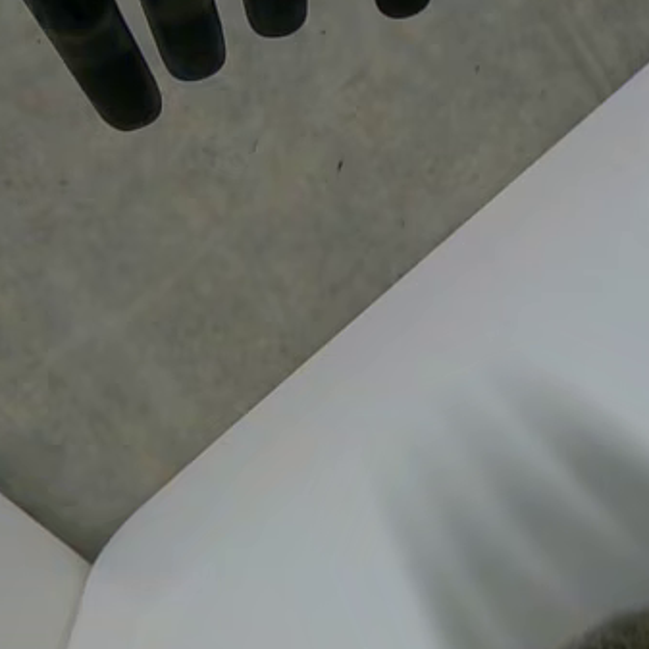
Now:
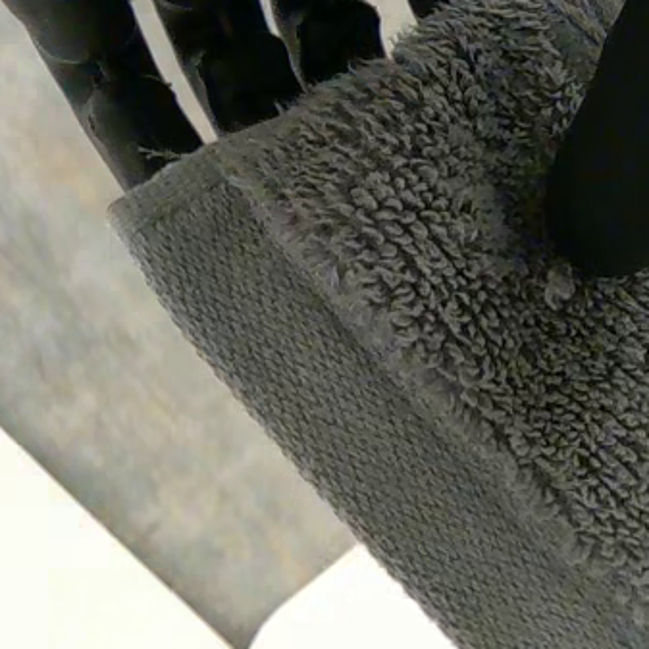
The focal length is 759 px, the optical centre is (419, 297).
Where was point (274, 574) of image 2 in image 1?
[127, 473]
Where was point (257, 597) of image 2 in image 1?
[109, 500]
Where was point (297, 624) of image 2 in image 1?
[146, 525]
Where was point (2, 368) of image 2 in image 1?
out of view
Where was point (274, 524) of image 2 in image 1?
[120, 414]
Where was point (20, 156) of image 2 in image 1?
out of view
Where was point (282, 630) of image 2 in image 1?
[132, 534]
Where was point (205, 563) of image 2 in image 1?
[42, 461]
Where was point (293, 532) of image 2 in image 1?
[145, 423]
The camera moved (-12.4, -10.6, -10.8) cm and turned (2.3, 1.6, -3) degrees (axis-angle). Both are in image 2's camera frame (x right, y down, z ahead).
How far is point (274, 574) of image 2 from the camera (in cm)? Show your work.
In image 1: (127, 473)
Lens distortion: small
Corrected for the turn = (127, 473) rotated by (-2.3, -1.6, 3) degrees = (90, 491)
Disparity in x = 90 - 274 = -184 px
Pixels from centre = 90 - 419 = -329 px
Depth = (focal length × move right - pixels from centre × move ahead) / disparity = (759 × (-12.4) - (-329) × (-10.8)) / (-184) = (-9411.6 - 3553.2) / (-184) = -12964.8 / (-184) = 70.5 cm
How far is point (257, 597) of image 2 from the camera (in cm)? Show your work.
In image 1: (109, 500)
Lens distortion: small
Corrected for the turn = (109, 500) rotated by (-2.3, -1.6, 3) degrees = (69, 518)
Disparity in x = 69 - 257 = -188 px
Pixels from centre = 69 - 419 = -350 px
Depth = (focal length × move right - pixels from centre × move ahead) / disparity = (759 × (-12.4) - (-350) × (-10.8)) / (-188) = (-9411.6 - 3780) / (-188) = -13191.6 / (-188) = 70.2 cm
